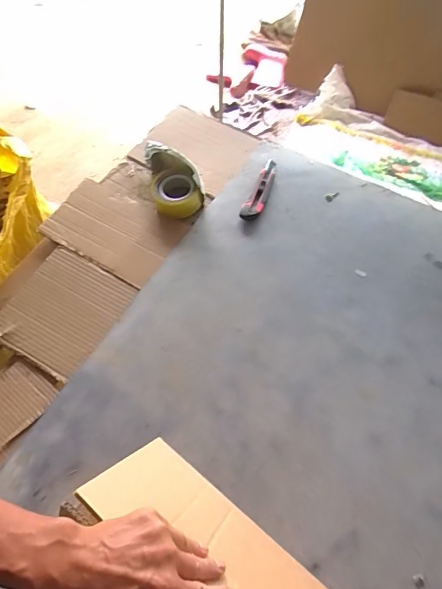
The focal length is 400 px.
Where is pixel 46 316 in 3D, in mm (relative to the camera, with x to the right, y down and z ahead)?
(-304, 39, 701)

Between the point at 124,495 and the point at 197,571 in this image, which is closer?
the point at 197,571

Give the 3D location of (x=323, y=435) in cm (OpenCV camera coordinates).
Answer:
(15.3, 21.1, 60.2)

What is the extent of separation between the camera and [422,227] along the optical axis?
2.539 feet

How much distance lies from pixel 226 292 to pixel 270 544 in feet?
1.265

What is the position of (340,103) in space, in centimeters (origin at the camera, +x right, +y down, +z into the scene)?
(55.6, -89.2, 187.1)

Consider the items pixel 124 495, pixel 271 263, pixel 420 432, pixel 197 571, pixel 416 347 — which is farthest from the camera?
pixel 271 263

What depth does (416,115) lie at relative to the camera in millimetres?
1813

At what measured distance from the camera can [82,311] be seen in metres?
0.709

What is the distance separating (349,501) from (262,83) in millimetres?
2049

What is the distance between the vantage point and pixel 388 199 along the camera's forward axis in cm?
80.9

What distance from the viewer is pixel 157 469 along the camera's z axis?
51.9 centimetres

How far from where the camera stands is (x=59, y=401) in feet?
2.078

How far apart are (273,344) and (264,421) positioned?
130 millimetres

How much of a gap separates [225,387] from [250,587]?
10.49 inches

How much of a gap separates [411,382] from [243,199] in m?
0.445

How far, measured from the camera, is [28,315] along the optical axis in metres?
0.700

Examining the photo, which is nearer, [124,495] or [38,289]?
[124,495]

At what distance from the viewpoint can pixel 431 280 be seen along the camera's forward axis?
0.725m

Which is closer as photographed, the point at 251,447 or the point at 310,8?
the point at 251,447

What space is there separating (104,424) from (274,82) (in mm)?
2017

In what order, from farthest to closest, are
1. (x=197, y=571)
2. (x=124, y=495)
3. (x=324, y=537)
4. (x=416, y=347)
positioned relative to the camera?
(x=416, y=347) > (x=324, y=537) > (x=124, y=495) > (x=197, y=571)

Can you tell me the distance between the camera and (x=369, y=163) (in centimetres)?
180.0
